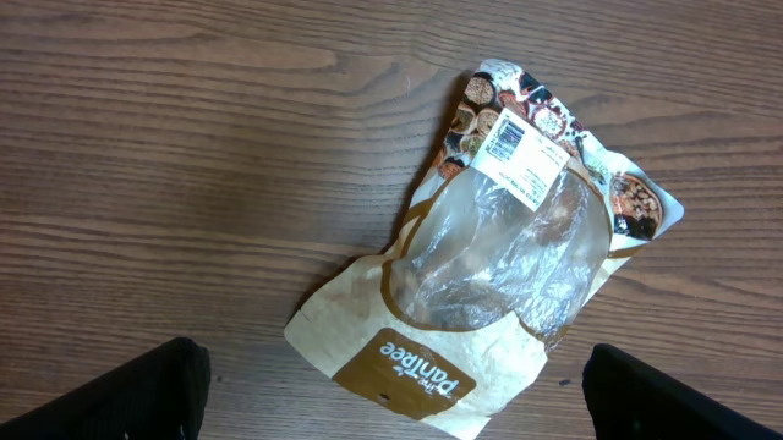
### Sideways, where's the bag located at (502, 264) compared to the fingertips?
6.1 cm right

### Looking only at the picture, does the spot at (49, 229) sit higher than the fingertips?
yes

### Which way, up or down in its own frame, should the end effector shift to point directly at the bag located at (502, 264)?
down

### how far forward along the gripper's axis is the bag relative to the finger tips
11.6 cm

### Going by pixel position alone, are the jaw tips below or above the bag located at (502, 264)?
below

